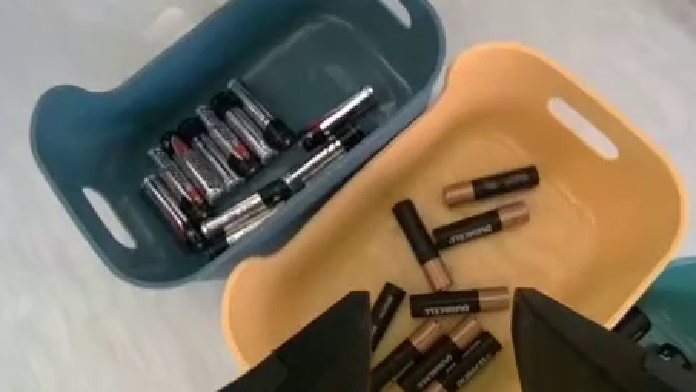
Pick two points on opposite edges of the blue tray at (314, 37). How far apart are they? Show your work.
Real span ~ 15.7 cm
Opposite edges: (76, 220), (432, 10)
Span in the image = sqrt((432 - 76)**2 + (220 - 10)**2) = 413 px
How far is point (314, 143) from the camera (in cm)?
23.7
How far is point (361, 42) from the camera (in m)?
0.25
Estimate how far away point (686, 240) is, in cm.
22.3
